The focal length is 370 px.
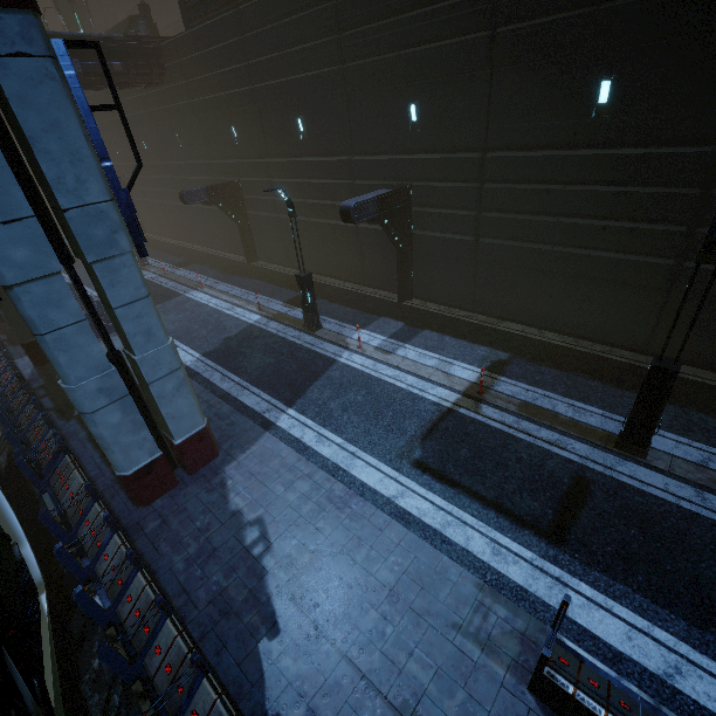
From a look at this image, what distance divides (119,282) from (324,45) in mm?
13339

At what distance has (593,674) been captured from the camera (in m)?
5.46

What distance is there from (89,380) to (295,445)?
505 cm

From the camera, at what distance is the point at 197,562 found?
7.74 m

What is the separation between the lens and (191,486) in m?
9.40

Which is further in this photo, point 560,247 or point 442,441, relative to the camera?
point 560,247

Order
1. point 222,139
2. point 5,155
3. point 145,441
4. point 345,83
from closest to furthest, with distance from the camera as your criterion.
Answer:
point 5,155
point 145,441
point 345,83
point 222,139

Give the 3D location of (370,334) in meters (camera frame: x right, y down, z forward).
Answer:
(0.48, -0.97, 15.01)

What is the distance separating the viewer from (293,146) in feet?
59.5

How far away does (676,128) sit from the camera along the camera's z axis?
946 centimetres

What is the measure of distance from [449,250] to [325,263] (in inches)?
309

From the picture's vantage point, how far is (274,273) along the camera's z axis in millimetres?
22151

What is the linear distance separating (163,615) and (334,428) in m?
5.62

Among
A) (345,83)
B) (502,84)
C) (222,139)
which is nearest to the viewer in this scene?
(502,84)

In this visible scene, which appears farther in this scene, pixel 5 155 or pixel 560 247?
pixel 560 247

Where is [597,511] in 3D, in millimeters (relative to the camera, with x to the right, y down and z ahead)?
(4969, 3194, 7916)

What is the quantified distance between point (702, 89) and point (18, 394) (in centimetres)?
2147

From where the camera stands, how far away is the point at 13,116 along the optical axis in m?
5.42

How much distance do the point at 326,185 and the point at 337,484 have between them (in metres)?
14.1

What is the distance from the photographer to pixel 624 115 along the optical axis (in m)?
9.97

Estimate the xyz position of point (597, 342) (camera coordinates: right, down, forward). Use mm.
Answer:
(8264, -558, 13086)

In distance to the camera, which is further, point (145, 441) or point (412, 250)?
point (412, 250)

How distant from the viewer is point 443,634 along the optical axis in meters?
6.34
